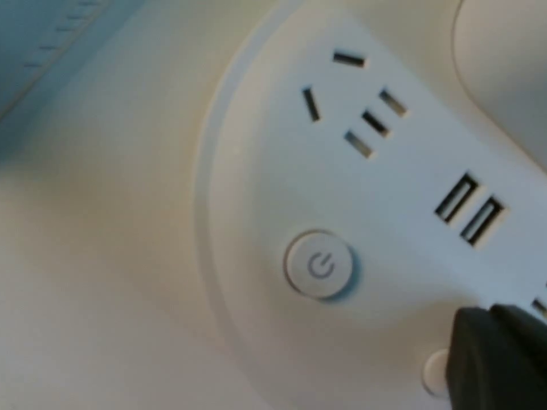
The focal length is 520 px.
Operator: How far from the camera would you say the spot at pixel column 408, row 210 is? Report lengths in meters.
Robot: 0.12
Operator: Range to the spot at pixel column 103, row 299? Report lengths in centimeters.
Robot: 14
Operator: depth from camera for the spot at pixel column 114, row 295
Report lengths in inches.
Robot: 6
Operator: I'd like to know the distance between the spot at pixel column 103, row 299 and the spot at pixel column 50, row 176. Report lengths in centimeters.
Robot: 4
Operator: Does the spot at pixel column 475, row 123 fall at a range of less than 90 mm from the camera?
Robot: no
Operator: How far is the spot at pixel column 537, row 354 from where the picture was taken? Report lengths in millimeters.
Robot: 88
